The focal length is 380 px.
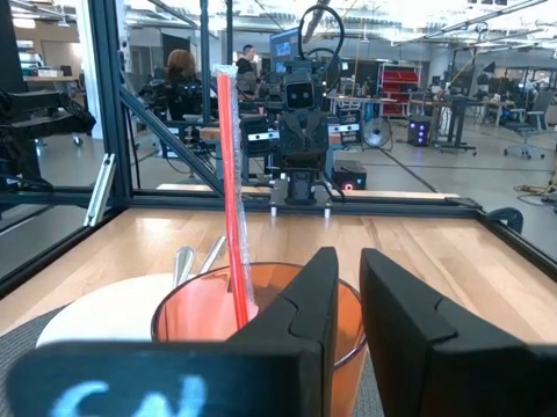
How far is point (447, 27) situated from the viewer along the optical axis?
14.304ft

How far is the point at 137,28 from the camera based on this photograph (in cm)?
411.3

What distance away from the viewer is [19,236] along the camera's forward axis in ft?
8.063

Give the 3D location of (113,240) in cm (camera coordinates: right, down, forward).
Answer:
(-27.4, 5.3, 65.2)

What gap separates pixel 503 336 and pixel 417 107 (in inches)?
198.88

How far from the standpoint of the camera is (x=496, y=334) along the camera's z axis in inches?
2.27

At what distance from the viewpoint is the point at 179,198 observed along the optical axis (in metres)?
0.836

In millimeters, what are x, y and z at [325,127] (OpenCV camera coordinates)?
(73, -124, 572)

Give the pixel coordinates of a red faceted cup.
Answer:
(186, 319)

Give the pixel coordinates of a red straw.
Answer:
[232,197]

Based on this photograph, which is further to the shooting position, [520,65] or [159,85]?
[520,65]

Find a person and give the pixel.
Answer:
(182, 70)

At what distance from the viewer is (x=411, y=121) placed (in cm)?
463.1

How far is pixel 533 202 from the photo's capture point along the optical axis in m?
3.620

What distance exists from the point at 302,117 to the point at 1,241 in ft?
8.160

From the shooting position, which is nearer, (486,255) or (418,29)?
(486,255)

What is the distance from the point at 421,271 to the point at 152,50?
4.230 meters

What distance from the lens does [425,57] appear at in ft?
14.797

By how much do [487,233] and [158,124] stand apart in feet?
2.285
